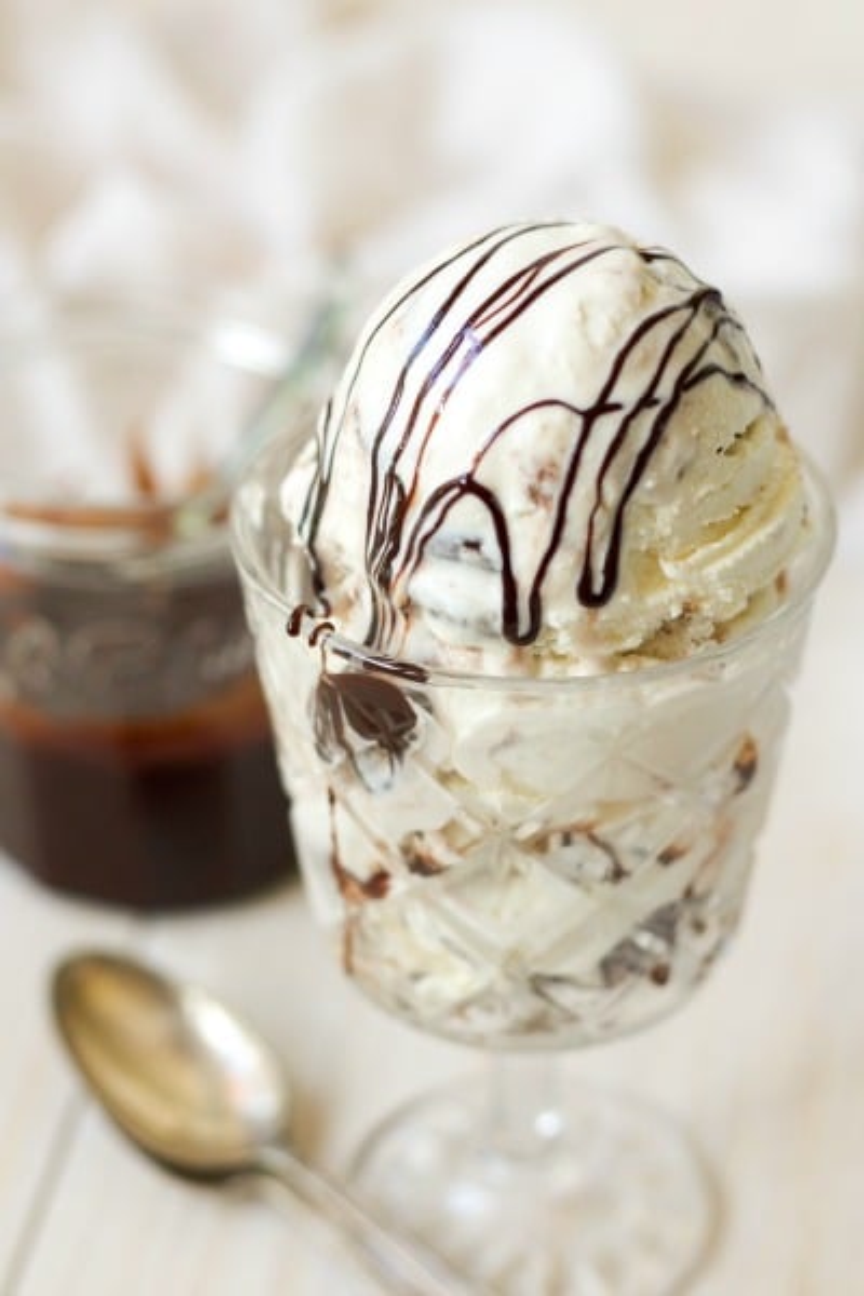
Prompt: how far between the scoop of vanilla ice cream at (547, 463) and the spoon bowl at (171, 1065)
Response: 154 mm

Prompt: The spoon bowl at (171, 1065) is it farther from camera than the glass goblet rim?
Response: Yes

Prompt: Depth of pixel (258, 1037) from the viewer?
Response: 452 mm

Prompt: Please compare pixel (331, 1003) and the scoop of vanilla ice cream and say which is nearer to the camera.
Response: The scoop of vanilla ice cream

Prompt: In the actual world, the glass goblet rim at (536, 685) is how far from pixel (331, 1003)?
Response: 147 mm

Prompt: Which is further into the scene, pixel (109, 340) or pixel (541, 541)?
Response: Pixel (109, 340)

